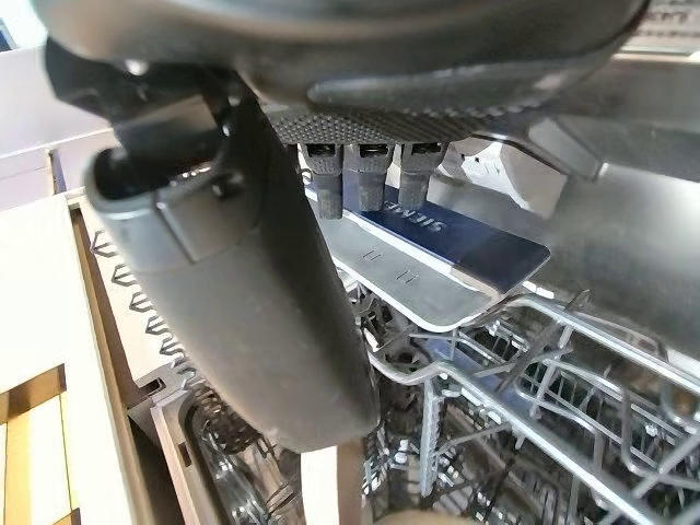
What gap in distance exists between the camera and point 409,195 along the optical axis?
0.168 meters

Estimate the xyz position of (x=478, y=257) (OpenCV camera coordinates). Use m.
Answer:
(0.063, -0.008, 0.163)

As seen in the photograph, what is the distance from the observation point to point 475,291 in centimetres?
15.3

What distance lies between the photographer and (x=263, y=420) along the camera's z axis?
0.297 feet

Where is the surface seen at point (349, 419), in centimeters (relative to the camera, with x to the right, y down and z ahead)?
(0.0, 4.3, 9.7)

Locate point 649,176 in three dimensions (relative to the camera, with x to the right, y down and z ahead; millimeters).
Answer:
(129, -42, 142)

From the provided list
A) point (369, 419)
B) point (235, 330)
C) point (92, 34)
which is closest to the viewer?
point (92, 34)

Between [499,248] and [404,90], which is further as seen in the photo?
[499,248]

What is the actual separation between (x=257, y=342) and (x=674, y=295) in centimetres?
20.2

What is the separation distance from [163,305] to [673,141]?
17.6 cm

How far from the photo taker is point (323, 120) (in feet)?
0.261

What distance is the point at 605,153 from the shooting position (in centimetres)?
14.2

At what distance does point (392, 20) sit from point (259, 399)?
0.082 meters

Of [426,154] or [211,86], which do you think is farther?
[426,154]

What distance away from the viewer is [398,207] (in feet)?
0.629

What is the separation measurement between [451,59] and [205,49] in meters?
0.037

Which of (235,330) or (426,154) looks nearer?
(235,330)

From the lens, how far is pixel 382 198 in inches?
7.38

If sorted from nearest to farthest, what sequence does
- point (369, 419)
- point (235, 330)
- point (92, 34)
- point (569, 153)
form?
point (92, 34) < point (235, 330) < point (369, 419) < point (569, 153)

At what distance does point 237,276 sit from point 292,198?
0.019 m

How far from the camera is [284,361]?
7.6cm

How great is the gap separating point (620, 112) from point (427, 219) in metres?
0.090

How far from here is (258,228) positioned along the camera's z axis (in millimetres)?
61
